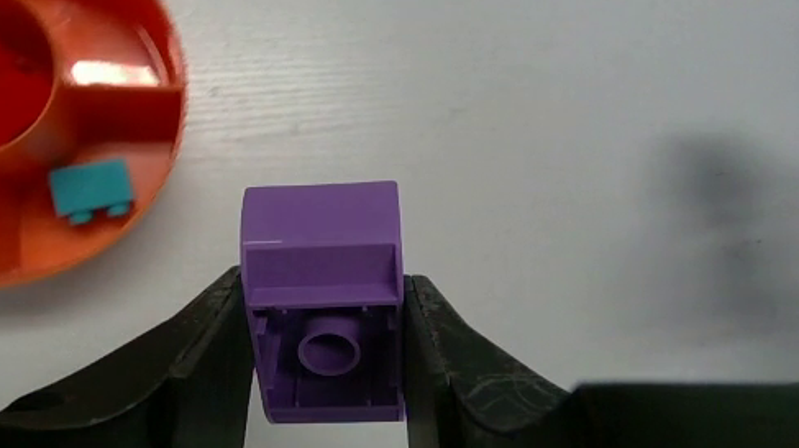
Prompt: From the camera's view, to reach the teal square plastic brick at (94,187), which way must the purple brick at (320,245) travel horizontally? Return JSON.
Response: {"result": "left"}

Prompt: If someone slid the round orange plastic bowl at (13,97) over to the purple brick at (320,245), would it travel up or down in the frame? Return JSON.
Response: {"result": "down"}

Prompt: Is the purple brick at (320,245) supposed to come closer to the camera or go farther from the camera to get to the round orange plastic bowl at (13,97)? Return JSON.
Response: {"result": "farther"}

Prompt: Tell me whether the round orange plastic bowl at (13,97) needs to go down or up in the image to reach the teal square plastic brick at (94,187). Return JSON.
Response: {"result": "down"}

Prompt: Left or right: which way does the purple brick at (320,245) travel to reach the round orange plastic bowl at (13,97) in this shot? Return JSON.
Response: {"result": "left"}

